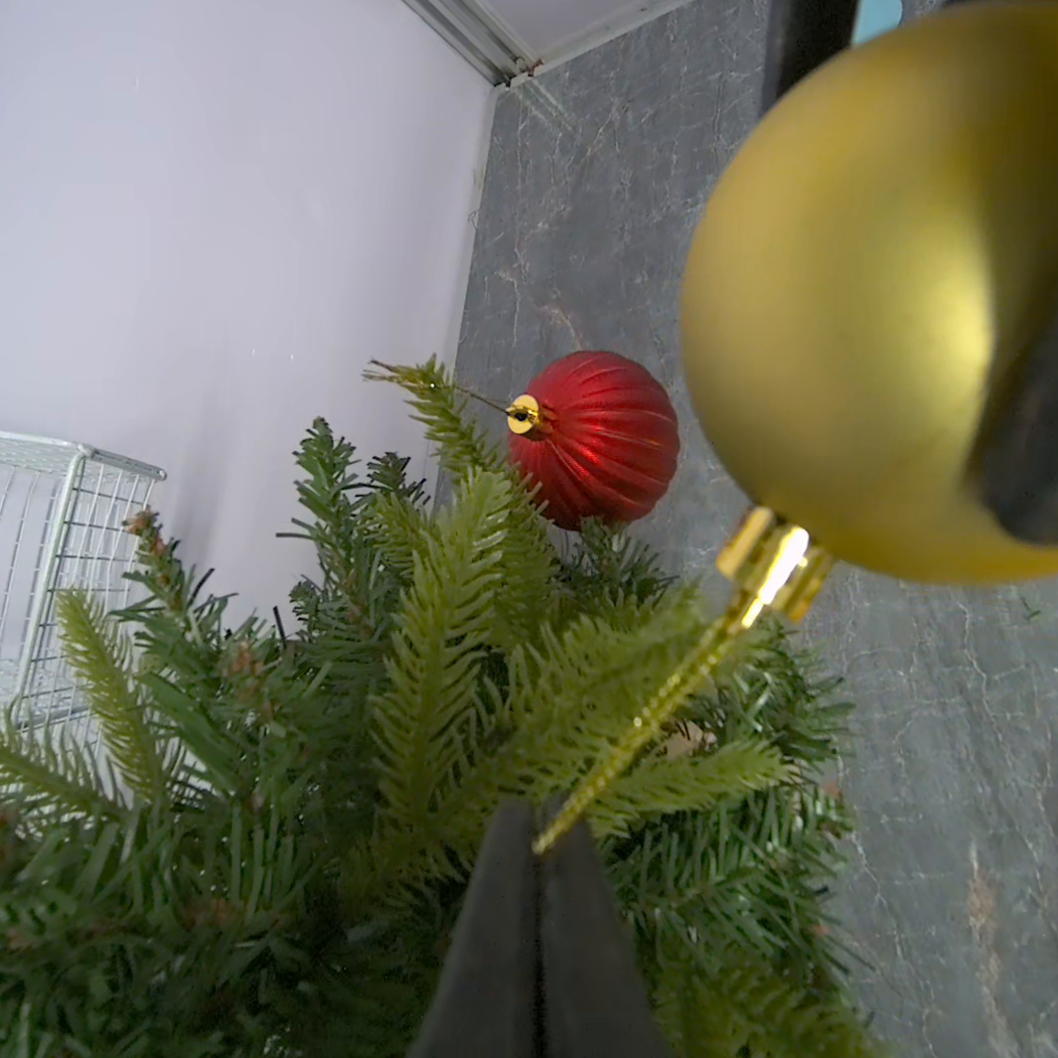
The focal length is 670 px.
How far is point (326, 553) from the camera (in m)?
0.216
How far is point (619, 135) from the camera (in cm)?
53.5
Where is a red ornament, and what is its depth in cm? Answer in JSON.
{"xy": [591, 420], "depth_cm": 20.1}
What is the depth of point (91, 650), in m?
0.195
